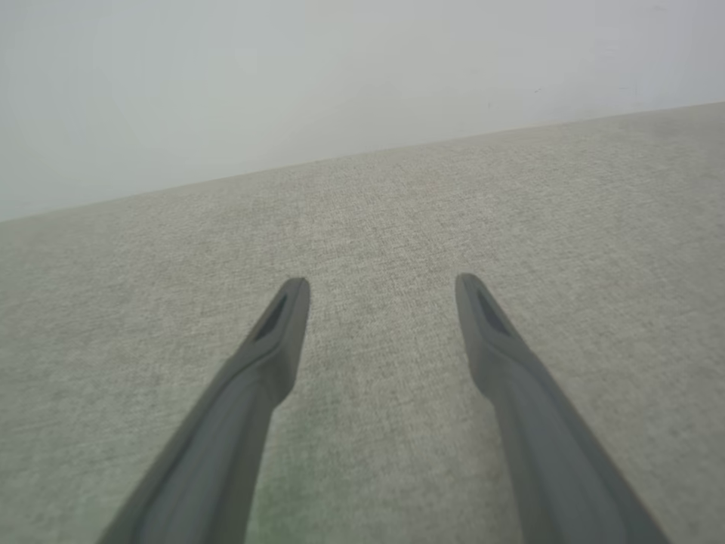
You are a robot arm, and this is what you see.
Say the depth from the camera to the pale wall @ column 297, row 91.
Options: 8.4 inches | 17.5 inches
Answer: 17.5 inches
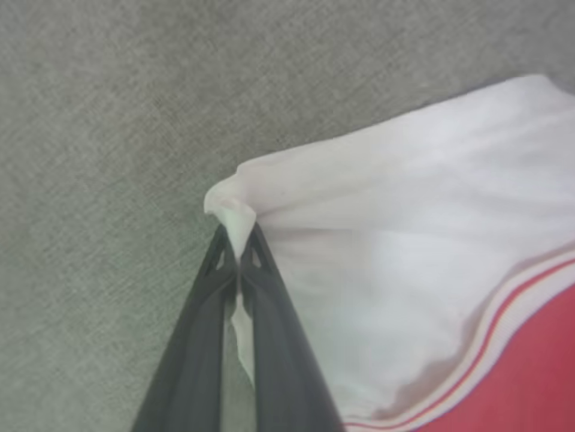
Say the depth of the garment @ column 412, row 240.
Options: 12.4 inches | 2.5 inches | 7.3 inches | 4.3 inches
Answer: 4.3 inches
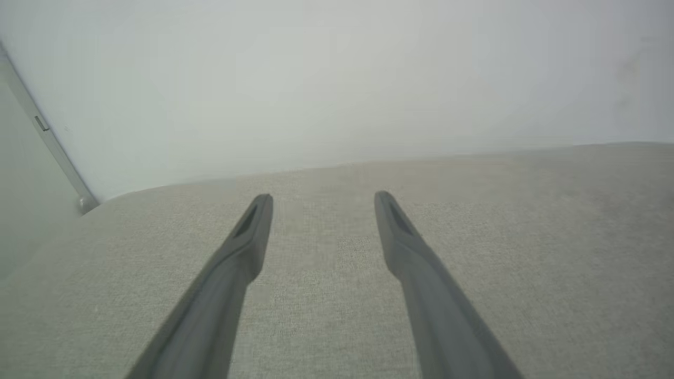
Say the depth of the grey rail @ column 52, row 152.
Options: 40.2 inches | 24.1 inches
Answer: 24.1 inches
